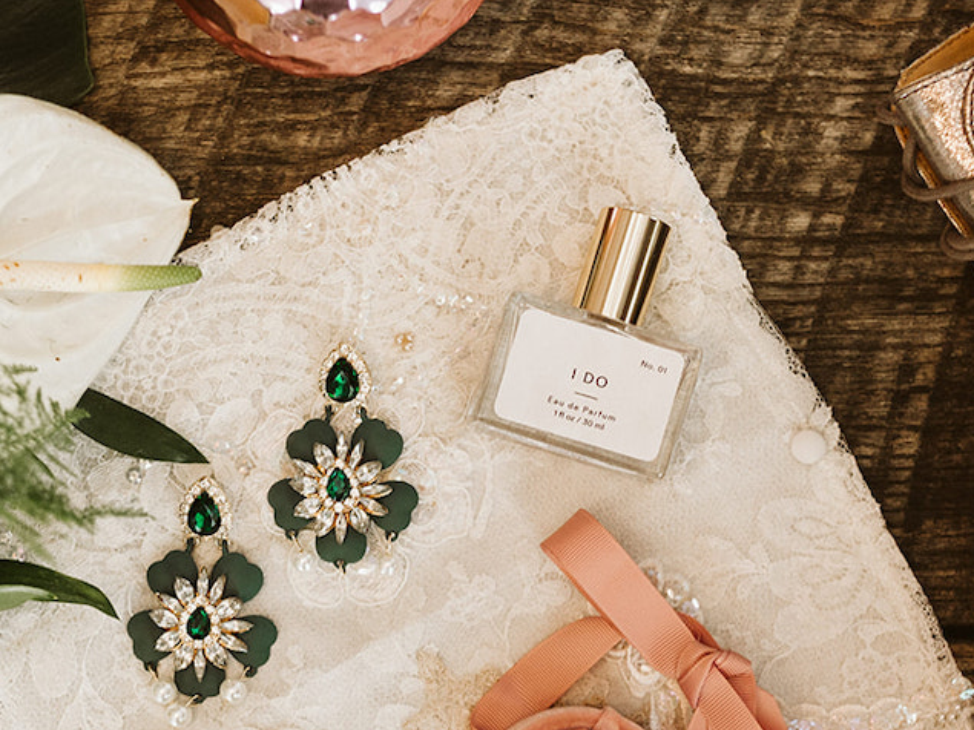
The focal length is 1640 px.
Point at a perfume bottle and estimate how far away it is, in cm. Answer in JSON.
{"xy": [595, 362], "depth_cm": 43.6}
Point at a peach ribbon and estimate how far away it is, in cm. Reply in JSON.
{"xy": [720, 700], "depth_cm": 43.2}
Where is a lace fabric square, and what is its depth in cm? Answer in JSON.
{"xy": [450, 632], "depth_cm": 45.2}
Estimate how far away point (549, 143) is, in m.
0.45
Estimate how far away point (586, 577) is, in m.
0.43
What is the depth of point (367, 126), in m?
0.45
